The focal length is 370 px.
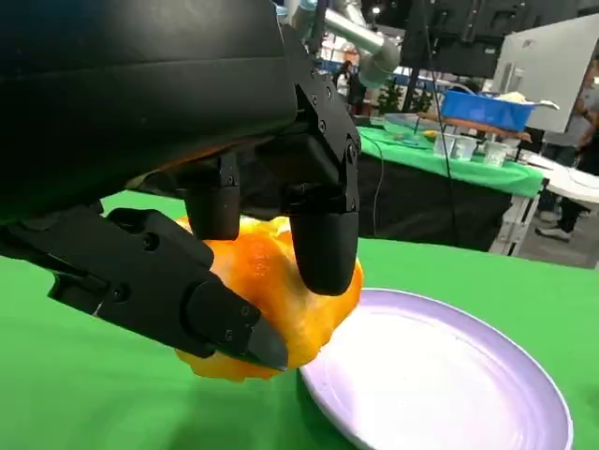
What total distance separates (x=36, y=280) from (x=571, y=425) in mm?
431

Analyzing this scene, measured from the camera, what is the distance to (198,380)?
0.255 m

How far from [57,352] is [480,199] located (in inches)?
39.48

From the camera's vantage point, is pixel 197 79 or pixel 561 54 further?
pixel 561 54

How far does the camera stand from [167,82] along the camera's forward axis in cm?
6.4

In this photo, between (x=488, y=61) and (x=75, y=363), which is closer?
(x=75, y=363)

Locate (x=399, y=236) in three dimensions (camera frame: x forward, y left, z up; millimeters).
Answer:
(1040, -266, -29)

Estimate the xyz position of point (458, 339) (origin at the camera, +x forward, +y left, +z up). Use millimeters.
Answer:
(337, -141, -105)

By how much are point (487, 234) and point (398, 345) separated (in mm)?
839

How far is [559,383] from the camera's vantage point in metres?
0.311

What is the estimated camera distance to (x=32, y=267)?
351 mm

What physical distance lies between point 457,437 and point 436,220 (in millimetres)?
841

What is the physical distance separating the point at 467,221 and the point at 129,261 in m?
1.061

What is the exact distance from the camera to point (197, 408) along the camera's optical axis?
23.2 centimetres

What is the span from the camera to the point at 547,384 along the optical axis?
0.270 meters

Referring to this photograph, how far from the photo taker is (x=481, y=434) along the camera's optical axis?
244mm

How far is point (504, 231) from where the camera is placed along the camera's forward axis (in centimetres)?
103.2

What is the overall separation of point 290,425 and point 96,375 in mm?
133

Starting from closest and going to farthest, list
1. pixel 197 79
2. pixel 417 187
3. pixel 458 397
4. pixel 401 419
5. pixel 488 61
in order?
pixel 197 79 → pixel 401 419 → pixel 458 397 → pixel 417 187 → pixel 488 61

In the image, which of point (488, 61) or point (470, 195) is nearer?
point (470, 195)

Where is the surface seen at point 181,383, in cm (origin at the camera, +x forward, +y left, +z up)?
(24.9, 8.4, -10.7)

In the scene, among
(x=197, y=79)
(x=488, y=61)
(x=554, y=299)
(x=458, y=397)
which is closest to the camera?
(x=197, y=79)

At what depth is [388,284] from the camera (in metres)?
0.438
